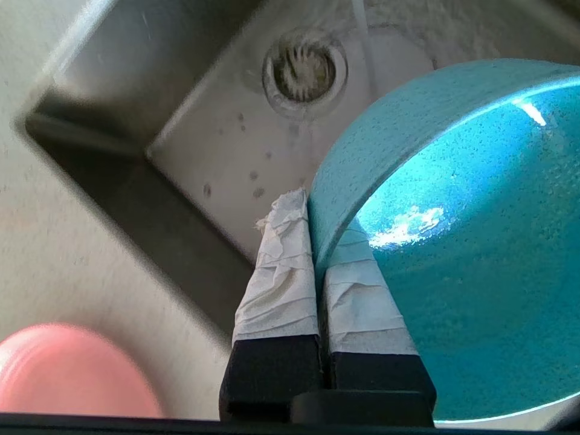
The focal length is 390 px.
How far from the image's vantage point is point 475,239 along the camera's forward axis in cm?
16.0

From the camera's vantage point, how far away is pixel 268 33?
52.7cm

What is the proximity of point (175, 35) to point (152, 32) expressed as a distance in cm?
3.4

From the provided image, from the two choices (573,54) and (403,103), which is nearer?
(403,103)

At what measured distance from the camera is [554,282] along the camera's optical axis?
144mm

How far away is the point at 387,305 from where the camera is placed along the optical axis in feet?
0.279

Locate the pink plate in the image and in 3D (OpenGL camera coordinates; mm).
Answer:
(57, 371), at (-207, -137, -337)

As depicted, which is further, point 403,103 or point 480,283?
point 480,283

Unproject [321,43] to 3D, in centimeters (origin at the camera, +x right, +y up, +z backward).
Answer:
(4.0, 22.5, -51.4)

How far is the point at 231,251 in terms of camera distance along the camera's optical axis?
1.636ft

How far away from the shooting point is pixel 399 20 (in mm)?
495

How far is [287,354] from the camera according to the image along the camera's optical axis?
0.075 m

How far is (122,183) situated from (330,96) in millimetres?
277

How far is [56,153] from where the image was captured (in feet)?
1.239

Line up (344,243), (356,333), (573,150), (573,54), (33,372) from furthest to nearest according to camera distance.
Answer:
1. (573,54)
2. (33,372)
3. (573,150)
4. (344,243)
5. (356,333)

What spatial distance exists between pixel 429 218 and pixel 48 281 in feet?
1.115

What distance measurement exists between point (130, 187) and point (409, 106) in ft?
1.298

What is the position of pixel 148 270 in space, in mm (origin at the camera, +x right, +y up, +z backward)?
(-122, -45, -333)
